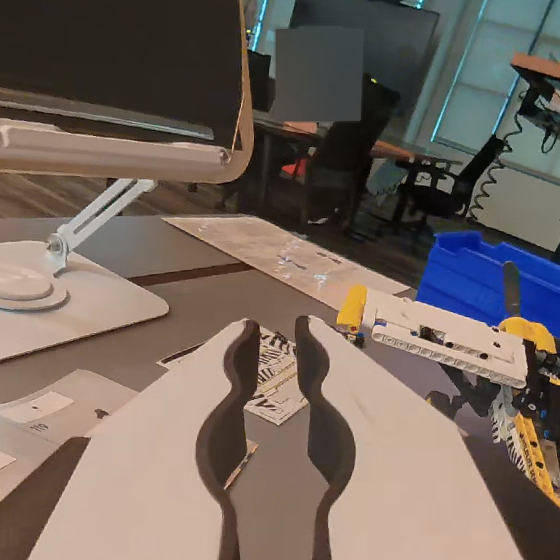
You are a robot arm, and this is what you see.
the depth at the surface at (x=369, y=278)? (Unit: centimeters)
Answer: 82
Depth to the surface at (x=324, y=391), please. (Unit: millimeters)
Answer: 105
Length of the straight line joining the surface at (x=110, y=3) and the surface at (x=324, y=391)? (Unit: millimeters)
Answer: 346
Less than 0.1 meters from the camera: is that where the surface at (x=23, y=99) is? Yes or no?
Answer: no
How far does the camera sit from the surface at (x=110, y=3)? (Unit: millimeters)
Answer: 382
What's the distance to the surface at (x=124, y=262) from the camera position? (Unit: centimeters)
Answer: 60
